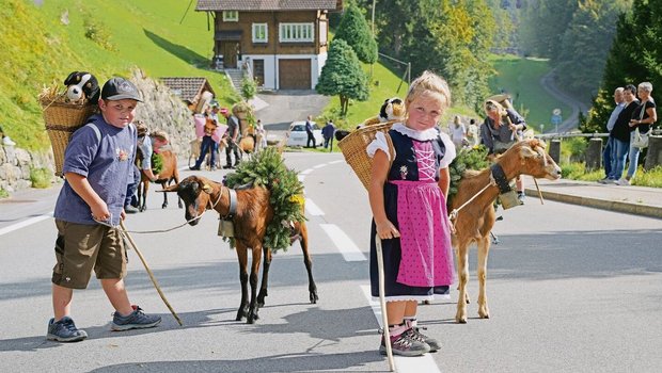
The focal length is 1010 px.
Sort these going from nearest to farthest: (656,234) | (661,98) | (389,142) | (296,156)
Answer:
(389,142)
(656,234)
(661,98)
(296,156)

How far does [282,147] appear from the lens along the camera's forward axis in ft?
31.7

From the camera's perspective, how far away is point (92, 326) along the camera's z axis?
7730 millimetres

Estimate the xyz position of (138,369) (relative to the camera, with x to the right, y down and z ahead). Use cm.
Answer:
(-121, 115, 631)

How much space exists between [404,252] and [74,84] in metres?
2.71

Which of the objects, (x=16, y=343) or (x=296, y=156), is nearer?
(x=16, y=343)

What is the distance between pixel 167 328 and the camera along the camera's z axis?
762cm

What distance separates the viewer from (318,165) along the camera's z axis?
37.3 m

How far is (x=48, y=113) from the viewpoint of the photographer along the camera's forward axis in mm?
7184

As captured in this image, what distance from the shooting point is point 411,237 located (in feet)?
21.2

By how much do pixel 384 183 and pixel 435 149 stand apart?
1.34ft

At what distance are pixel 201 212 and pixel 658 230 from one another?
852cm

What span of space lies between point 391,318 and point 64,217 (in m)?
2.41

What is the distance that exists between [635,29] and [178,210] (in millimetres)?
17895

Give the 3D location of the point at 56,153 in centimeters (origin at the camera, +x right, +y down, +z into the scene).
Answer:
(-198, -23, 726)

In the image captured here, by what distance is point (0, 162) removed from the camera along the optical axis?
2178 centimetres

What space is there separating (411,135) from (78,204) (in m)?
2.42

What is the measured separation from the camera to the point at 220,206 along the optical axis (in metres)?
7.81

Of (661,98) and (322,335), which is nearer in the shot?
(322,335)

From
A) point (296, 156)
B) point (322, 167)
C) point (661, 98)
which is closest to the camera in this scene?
point (661, 98)

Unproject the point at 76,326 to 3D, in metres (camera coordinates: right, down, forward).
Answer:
(-1.94, 1.07, 7.67)

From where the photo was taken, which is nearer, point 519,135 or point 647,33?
point 519,135

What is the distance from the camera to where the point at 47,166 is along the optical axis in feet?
82.0
